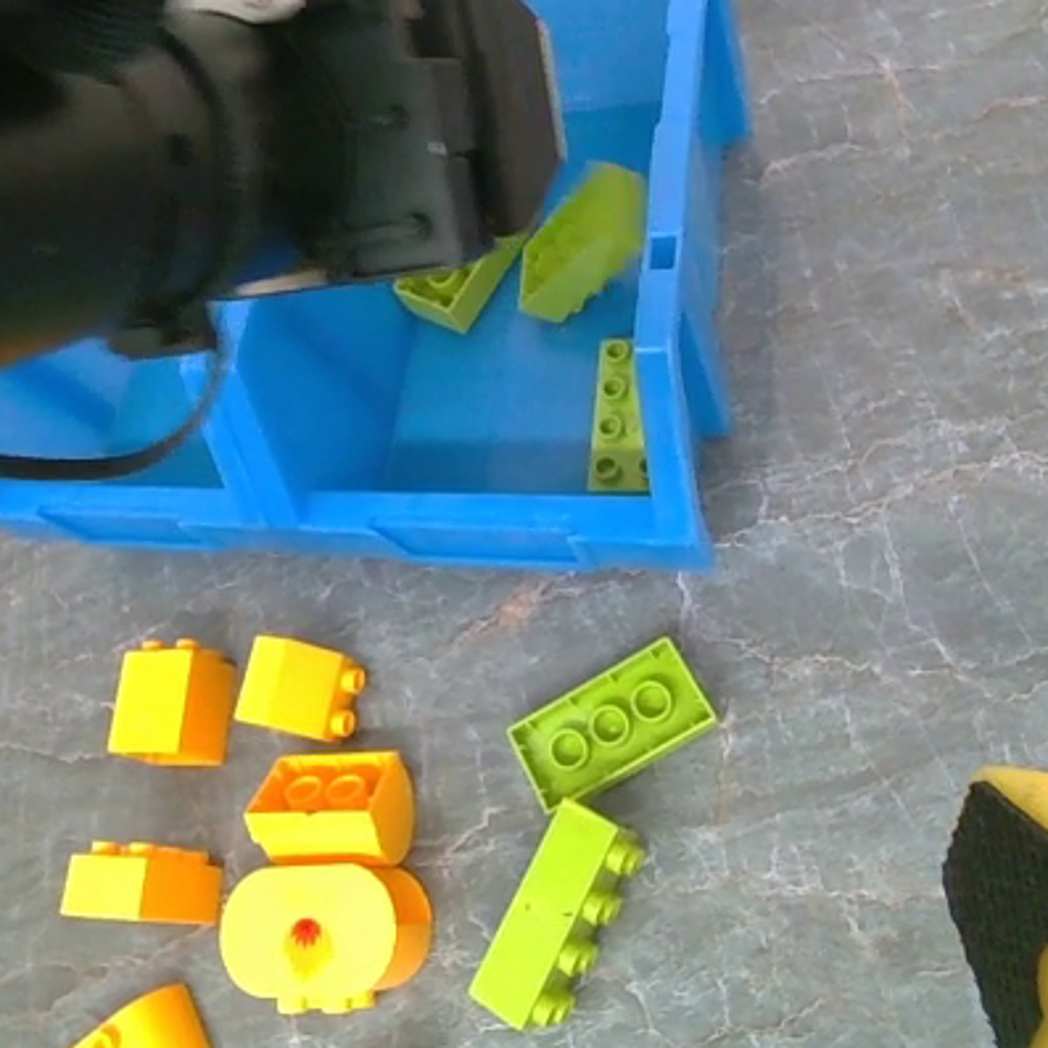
(1) In this photo, which way should my eyes move to go from the lime green brick at pixel [616, 426] to the orange lego at pixel [299, 690], left or right?
Solution: Left.
(2) If this image were projected onto a thin screen and watched from behind the screen, would the lime green brick at pixel [616, 426] appear to the left or right of the orange lego at pixel [299, 690]?
Solution: Left.
